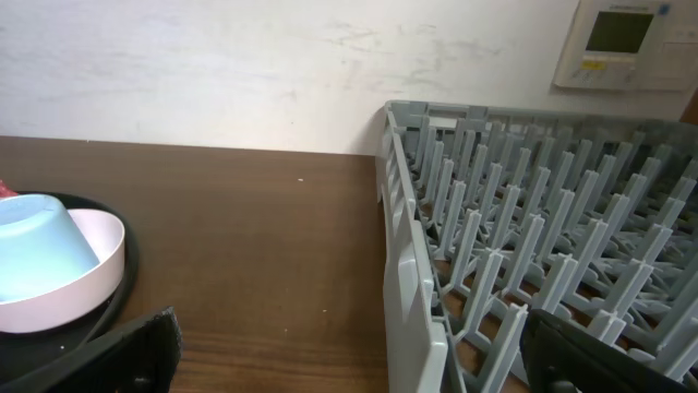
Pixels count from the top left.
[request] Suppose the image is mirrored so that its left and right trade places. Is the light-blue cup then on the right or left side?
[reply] right
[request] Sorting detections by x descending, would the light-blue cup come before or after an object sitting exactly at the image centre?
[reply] after
